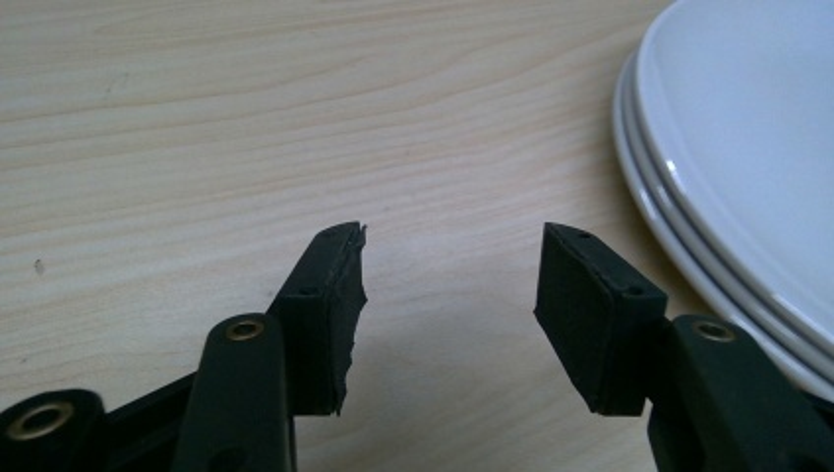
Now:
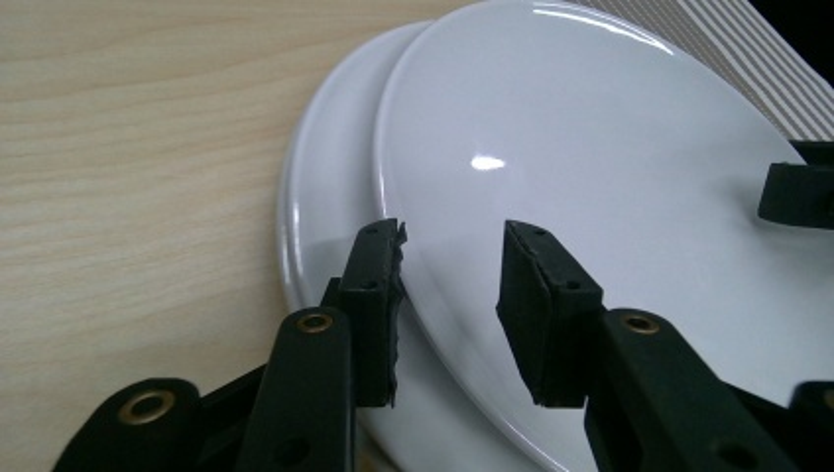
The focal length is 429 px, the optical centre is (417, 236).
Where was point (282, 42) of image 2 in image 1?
[561, 46]
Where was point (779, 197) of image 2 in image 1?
out of view
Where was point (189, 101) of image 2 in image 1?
[512, 96]
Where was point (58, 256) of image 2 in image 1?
[466, 205]
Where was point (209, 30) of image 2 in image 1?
[508, 45]
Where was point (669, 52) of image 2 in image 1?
out of view
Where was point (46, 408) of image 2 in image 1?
[491, 302]
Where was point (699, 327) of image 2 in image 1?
out of view
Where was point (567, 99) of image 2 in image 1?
out of view
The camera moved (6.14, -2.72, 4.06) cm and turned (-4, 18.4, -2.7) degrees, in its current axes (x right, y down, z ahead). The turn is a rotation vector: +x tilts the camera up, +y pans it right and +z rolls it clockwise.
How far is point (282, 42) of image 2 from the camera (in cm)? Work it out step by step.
In image 1: (561, 46)
Lens distortion: small
Corrected for the turn = (561, 46) rotated by (4, -18.4, 2.7) degrees = (430, 25)
Parallax in x = 430 - 282 = 148 px
Pixels from centre = 430 - 417 = 13 px
Depth = (focal length · move right - pixels from centre · move ahead) / parallax = (429 · 6.14 - 13 · 4.06) / 148 = (2634.06 - 52.78) / 148 = 2581.28 / 148 = 17.4 cm
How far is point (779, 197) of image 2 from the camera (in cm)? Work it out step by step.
In image 1: out of view, so can't triangulate
Depth by eye ≈ 17.0 cm
